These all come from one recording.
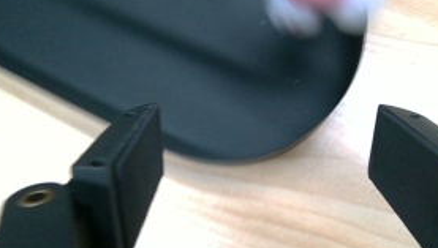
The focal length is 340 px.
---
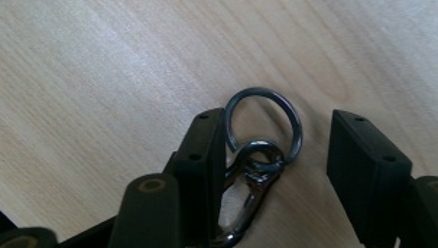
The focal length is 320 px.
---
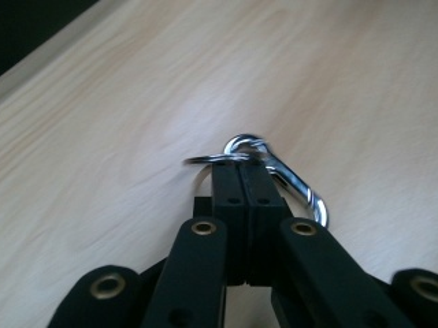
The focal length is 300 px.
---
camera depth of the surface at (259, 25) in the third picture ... 16.0 centimetres
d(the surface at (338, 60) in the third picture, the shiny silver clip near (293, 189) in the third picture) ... 8.0 centimetres
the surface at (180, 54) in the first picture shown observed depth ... 21.7 centimetres
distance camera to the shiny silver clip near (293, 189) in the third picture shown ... 10.5 centimetres
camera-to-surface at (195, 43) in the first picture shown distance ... 21.7 centimetres
